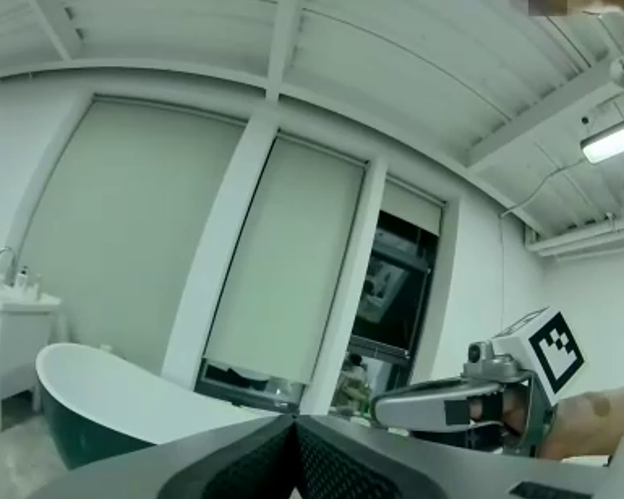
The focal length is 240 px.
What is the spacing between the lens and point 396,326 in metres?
1.94

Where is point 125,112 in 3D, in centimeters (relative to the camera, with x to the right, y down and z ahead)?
(-153.0, -125.1, 169.2)

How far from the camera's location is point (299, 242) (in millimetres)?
1775

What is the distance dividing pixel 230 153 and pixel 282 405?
196.2 centimetres

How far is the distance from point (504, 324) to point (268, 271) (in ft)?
7.02

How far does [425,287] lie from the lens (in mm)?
2029

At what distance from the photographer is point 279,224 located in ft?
5.82

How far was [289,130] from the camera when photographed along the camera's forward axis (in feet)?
6.30

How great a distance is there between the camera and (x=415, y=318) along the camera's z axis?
196.2cm

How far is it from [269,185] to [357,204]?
2.261ft

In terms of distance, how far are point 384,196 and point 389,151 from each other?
0.37 metres

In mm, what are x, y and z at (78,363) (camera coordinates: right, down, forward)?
(-1160, 518, 817)

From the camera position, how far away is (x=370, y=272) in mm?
1983

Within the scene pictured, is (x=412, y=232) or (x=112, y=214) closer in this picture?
(x=112, y=214)

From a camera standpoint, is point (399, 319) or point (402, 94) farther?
point (399, 319)

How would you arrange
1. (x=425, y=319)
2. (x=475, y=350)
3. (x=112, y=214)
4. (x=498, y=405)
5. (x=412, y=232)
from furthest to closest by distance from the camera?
(x=412, y=232)
(x=425, y=319)
(x=112, y=214)
(x=475, y=350)
(x=498, y=405)

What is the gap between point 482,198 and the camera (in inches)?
84.00

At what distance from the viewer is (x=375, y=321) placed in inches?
75.07

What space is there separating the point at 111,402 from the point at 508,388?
151.2 cm

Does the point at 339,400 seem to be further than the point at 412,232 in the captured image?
No

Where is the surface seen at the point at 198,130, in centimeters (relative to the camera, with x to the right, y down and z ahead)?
(-87.2, -98.1, 180.2)

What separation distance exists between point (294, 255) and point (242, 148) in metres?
0.85

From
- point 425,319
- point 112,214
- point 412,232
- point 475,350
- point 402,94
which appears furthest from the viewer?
point 412,232
